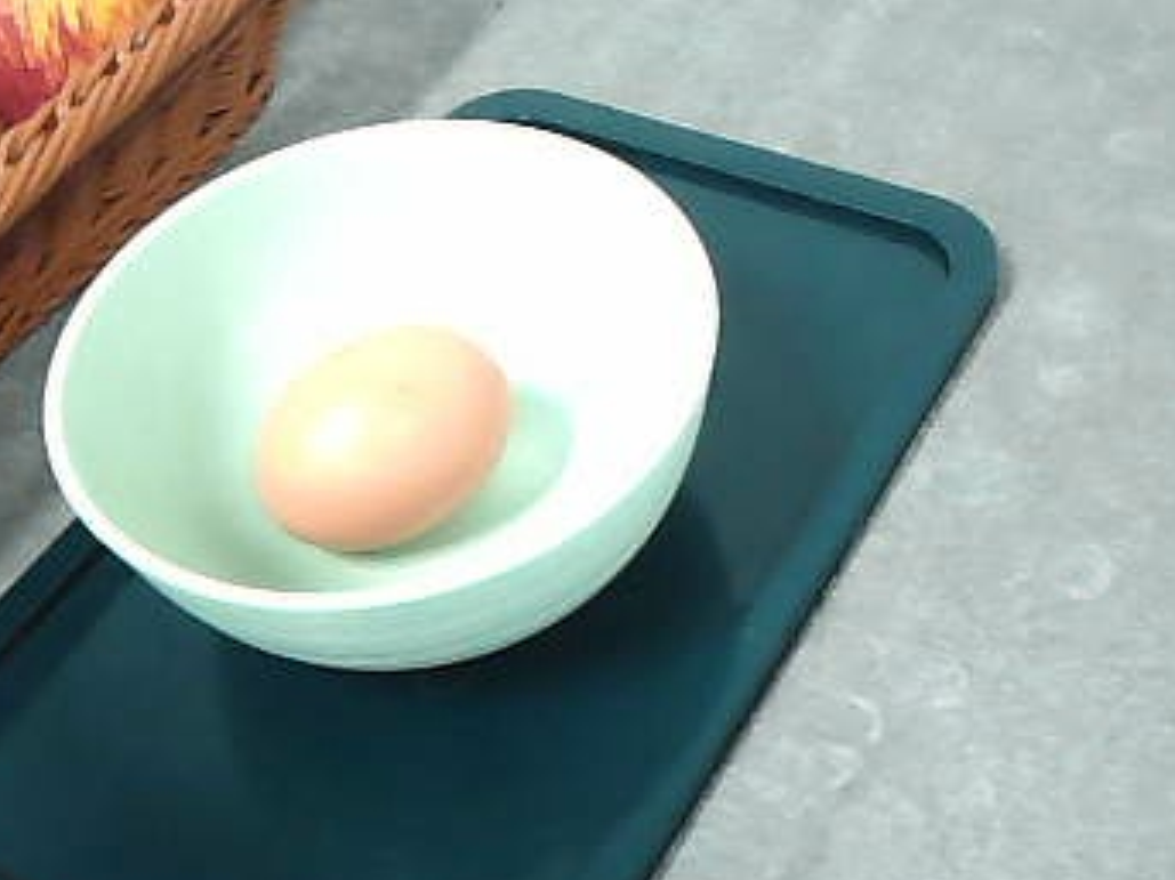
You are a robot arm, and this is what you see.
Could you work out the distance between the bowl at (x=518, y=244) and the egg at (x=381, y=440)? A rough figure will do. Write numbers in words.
Six centimetres.

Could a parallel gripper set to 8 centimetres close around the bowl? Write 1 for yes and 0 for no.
0

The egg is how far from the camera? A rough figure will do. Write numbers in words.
Thirty-three centimetres.

